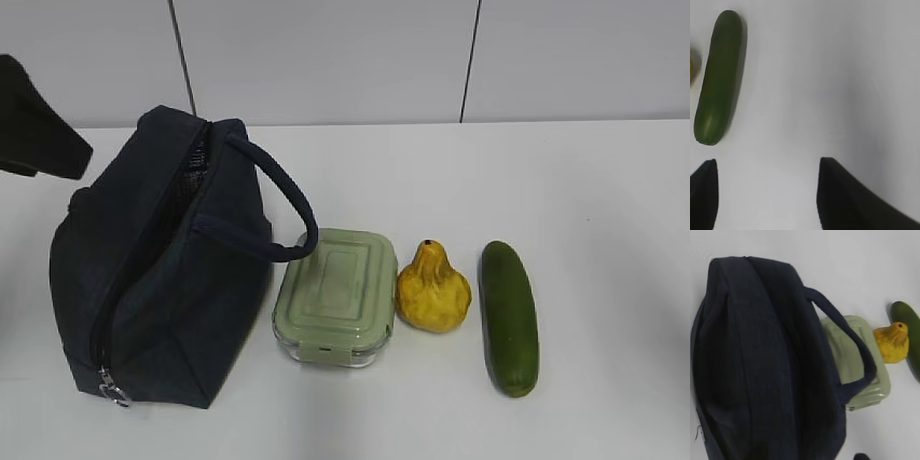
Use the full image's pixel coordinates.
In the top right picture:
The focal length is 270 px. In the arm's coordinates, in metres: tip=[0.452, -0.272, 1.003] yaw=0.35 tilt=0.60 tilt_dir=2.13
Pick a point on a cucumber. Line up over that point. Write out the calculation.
Cucumber: pixel (718, 76)
Going straight down, the gripper lands at: (789, 169)
Offset right in the image ≈ -0.081 m
Offset up in the image ≈ 0.113 m
Image right, in the arm's axes = (cos(yaw), sin(yaw)) = (cos(0.35), sin(0.35)) = (0.939, 0.343)
Image up, in the arm's axes = (-sin(yaw), cos(yaw)) = (-0.343, 0.939)
Move = offset right · image right + offset up · image up = -0.081 · (0.939, 0.343) + 0.113 · (-0.343, 0.939) = (-0.115, 0.078) m
Target = tip + move = (0.452, -0.272) + (-0.115, 0.078) = (0.337, -0.194) m
Distance to move = √((-0.115)² + 0.078²) = 0.139 m
Already lined up (within 0.02 m)? 0.139 ≥ 0.02, so no
